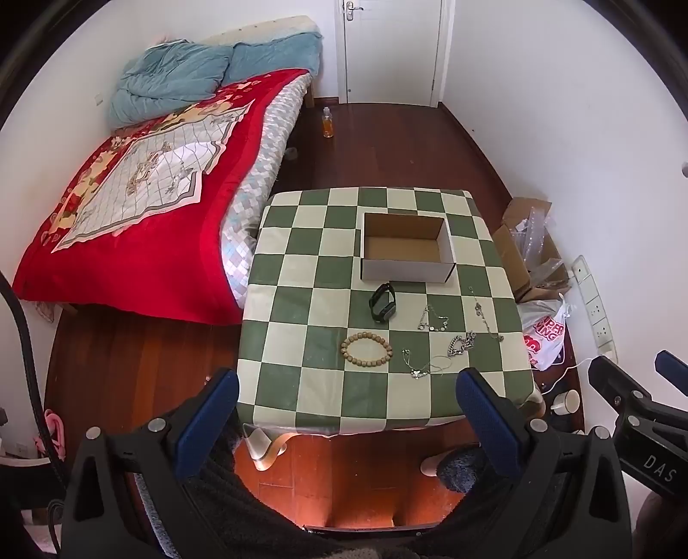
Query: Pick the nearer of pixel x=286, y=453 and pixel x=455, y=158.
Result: Pixel x=286, y=453
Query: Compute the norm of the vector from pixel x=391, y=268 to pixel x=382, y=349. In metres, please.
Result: About 0.146 metres
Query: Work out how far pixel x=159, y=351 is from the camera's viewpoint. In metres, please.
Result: About 0.856 metres
